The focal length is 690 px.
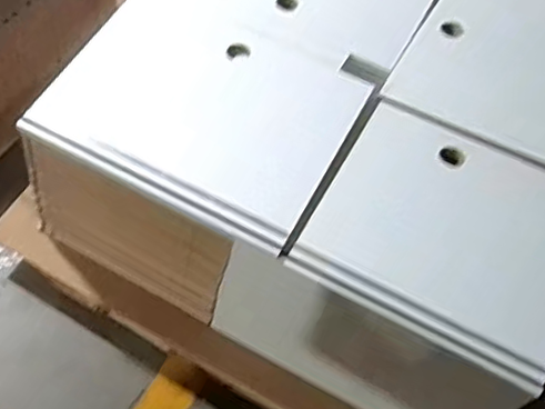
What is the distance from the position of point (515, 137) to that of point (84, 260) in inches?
39.09

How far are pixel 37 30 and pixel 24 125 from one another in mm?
578

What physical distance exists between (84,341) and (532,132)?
43.04 inches

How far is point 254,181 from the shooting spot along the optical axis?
136.1cm

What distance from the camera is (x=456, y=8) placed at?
1.759 m

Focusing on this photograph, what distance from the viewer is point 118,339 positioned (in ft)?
5.344

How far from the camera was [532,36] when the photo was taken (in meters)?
1.719

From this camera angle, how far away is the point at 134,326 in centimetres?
163.1

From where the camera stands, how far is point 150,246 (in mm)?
1463

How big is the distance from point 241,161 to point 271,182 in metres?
0.078

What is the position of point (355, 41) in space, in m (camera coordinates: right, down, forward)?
(0.175, -0.361, 1.652)

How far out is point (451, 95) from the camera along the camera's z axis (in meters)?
1.675

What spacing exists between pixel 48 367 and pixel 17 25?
2.822 ft

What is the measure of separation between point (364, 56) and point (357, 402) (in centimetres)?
76.2

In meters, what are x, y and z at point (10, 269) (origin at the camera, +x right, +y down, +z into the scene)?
(-0.675, 0.165, 1.693)

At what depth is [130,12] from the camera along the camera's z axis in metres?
1.506

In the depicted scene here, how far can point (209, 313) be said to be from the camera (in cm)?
150.8

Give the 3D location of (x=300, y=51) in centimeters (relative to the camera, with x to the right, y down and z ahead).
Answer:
(5.2, -33.1, 158.5)
